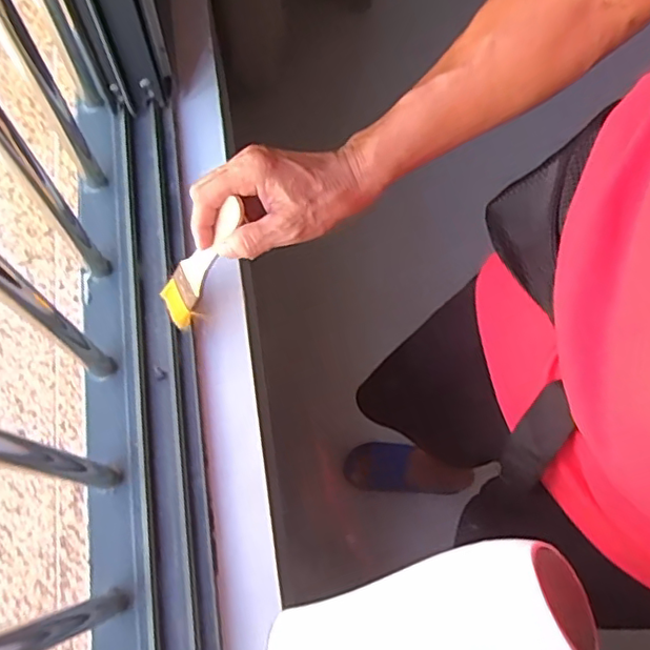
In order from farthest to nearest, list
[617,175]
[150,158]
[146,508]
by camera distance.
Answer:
[150,158]
[146,508]
[617,175]

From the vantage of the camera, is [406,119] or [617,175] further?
[406,119]

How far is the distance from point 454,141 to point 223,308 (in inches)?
10.67

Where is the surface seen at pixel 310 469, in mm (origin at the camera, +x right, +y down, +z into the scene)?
(-45, 442, 1861)

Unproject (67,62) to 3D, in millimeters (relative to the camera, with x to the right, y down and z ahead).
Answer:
(-269, -275, 617)

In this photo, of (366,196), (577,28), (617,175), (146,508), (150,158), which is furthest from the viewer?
(150,158)

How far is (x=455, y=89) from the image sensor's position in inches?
17.08

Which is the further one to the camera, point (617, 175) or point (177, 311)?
point (177, 311)

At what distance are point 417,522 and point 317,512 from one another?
316mm

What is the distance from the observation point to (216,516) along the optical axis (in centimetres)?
54.2

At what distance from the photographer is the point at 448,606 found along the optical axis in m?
0.39

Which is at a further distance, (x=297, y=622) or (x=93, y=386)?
(x=93, y=386)

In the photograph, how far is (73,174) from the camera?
0.63 m

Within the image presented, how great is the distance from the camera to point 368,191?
474 millimetres

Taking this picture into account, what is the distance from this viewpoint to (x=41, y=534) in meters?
0.52

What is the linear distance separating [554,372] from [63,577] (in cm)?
43.3

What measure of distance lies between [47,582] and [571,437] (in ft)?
1.43

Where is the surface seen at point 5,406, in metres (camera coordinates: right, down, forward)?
(-0.298, 0.076, 0.557)

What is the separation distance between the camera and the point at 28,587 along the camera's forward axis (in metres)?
0.51

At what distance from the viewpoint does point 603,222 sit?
36.3 centimetres

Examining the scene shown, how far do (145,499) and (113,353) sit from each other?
140mm

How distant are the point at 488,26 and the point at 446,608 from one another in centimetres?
38.9

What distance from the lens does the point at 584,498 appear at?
0.45m
